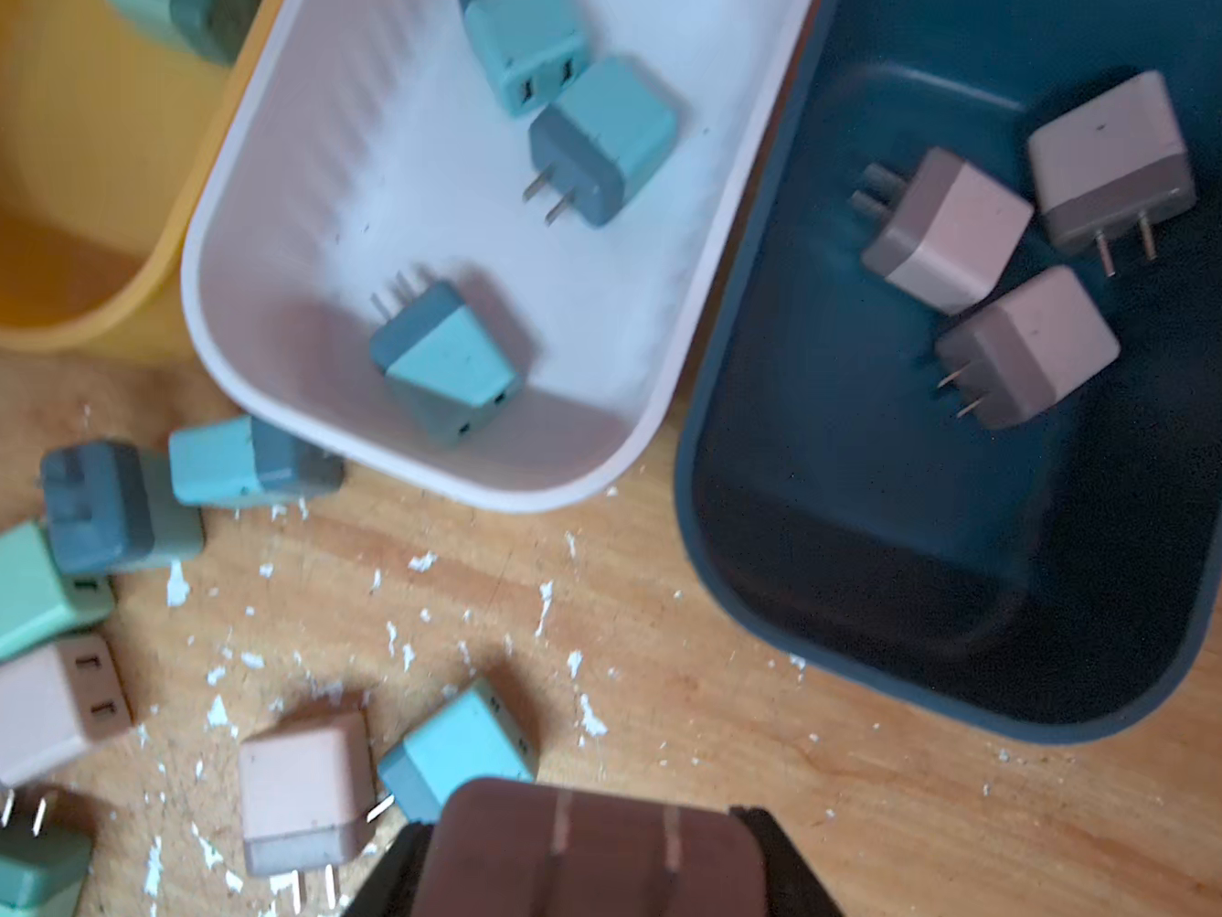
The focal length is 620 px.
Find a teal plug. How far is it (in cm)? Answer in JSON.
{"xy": [533, 44], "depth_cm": 23.9}
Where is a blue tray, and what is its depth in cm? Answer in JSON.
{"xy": [996, 573], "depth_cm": 24.7}
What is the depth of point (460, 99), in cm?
26.7
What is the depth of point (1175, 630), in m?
0.186
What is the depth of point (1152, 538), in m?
0.203
